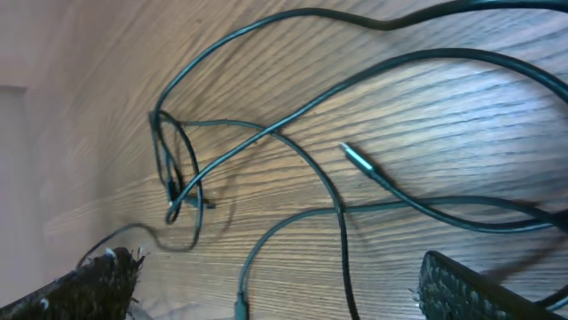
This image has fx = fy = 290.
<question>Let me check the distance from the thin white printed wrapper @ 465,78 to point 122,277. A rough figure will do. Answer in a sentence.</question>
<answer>I'd need a view that shows the thin white printed wrapper, and this one doesn't.</answer>
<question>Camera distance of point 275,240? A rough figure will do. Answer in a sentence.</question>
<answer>Looking through the camera, point 275,240 is about 25 centimetres away.</answer>
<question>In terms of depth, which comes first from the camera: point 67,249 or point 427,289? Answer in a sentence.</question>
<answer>Of the two, point 67,249 and point 427,289, the one nearest the camera is point 427,289.</answer>
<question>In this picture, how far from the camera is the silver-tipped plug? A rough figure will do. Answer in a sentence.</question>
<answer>The camera is separated from the silver-tipped plug by 19 centimetres.</answer>
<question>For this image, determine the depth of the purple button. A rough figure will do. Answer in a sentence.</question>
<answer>I can't answer that: there isn't a purple button in the photo.</answer>
